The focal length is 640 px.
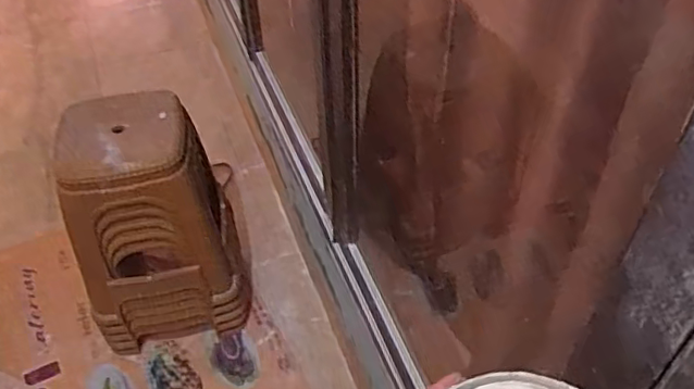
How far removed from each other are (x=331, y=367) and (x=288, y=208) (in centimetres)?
41.5

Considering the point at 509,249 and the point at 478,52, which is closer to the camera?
the point at 478,52

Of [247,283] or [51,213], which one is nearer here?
[247,283]

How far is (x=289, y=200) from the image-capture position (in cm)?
165.8

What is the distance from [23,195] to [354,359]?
1087 mm

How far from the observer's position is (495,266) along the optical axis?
178.3 centimetres

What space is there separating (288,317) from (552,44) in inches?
36.63

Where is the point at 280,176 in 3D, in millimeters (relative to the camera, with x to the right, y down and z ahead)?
(-174, -47, 1660)

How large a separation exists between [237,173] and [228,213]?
35.8 cm

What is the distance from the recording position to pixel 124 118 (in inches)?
52.96

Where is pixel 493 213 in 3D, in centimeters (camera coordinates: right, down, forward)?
(40.0, 5.2, 174.7)

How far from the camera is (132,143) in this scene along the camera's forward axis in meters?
1.314

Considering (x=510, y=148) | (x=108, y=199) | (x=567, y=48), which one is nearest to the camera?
(x=108, y=199)

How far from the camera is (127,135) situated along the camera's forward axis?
4.340 feet

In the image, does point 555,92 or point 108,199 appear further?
point 555,92

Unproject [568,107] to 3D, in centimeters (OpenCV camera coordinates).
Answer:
(52.6, -20.8, 152.0)

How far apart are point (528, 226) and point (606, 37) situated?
21.28 inches

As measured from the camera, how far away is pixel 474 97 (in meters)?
1.600

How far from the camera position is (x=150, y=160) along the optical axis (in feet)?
4.204

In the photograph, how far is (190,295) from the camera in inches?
59.71

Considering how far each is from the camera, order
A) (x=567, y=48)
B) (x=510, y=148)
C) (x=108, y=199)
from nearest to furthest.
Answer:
(x=108, y=199)
(x=567, y=48)
(x=510, y=148)

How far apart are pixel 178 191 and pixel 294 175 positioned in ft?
1.173

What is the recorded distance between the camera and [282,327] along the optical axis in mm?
1657
